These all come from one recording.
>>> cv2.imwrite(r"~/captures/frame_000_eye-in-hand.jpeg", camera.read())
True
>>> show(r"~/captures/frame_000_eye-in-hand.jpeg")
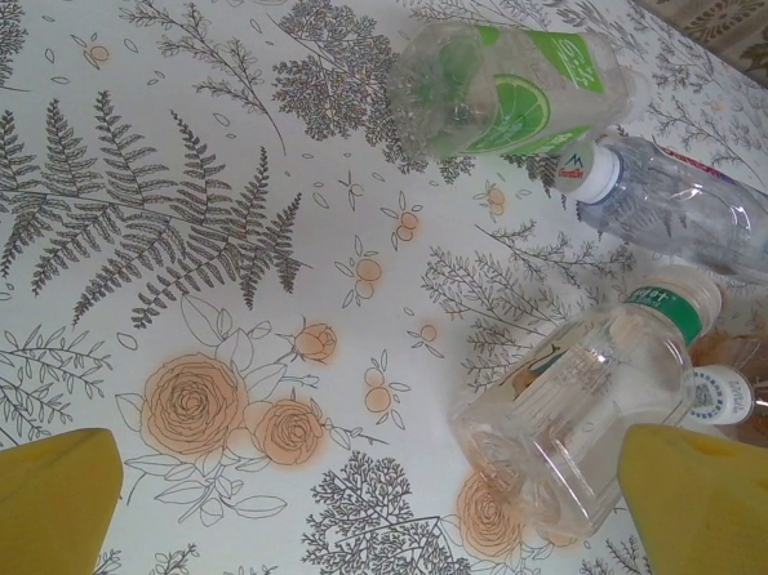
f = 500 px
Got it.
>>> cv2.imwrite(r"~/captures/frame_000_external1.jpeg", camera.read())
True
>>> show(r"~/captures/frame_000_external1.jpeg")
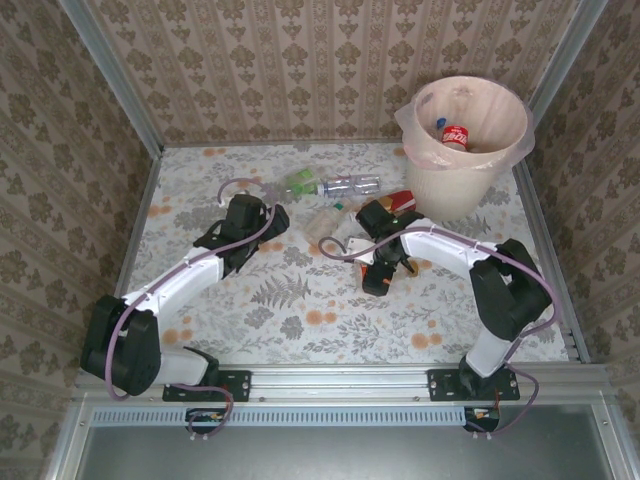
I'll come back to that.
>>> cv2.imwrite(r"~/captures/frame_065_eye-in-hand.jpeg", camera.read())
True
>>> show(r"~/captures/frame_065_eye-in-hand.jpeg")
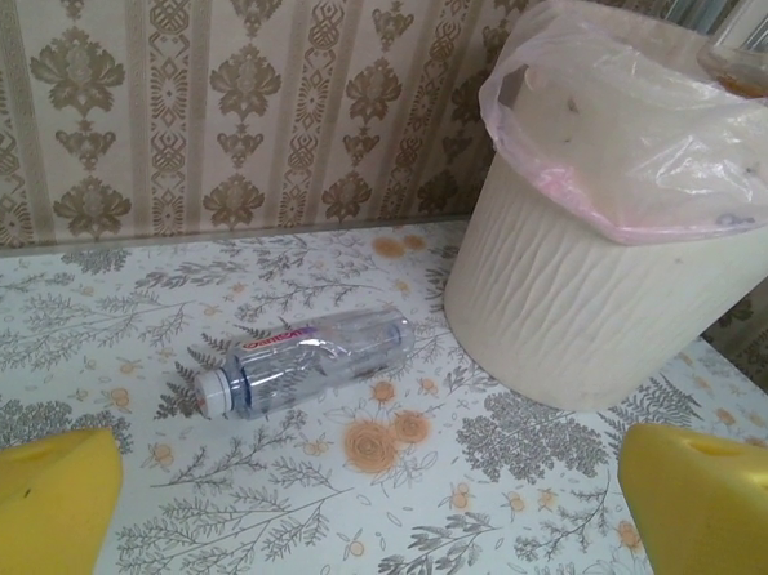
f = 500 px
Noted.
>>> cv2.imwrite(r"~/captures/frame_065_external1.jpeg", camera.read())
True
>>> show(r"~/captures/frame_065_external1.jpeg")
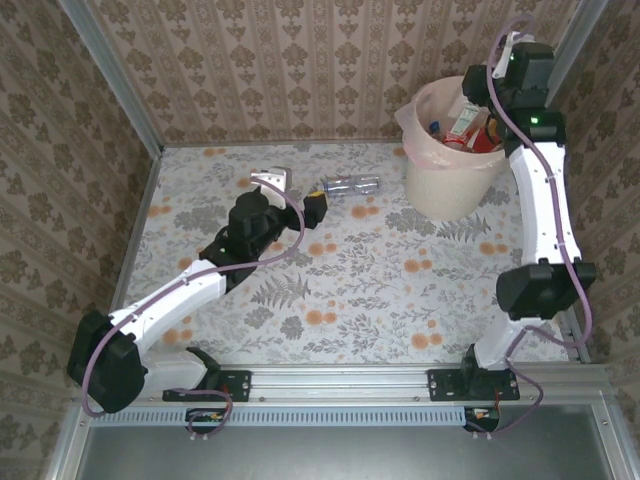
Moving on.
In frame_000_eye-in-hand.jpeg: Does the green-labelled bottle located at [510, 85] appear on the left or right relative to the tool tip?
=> right
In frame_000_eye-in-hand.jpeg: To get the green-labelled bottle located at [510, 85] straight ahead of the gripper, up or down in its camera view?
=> up
